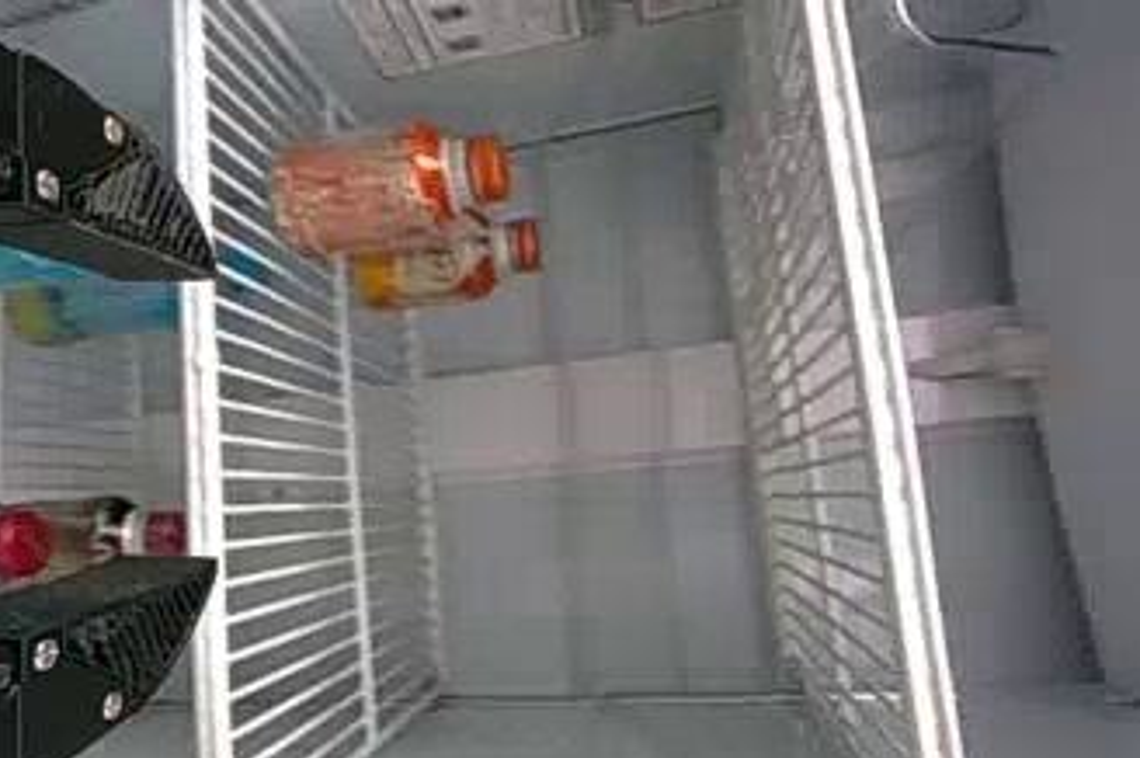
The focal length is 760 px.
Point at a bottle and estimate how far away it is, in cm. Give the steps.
Location: (373, 192)
Edges: (275, 213), (507, 167)
Apparent span = √((507 − 275)² + (213 − 167)²) = 237 px
Real span ≈ 13.0 cm
Depth = focal length × real span / apparent span = 760 × 13.0 / 237 = 41.7 cm
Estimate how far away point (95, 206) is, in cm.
14.1
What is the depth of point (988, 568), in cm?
55.6
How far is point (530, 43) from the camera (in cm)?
51.5
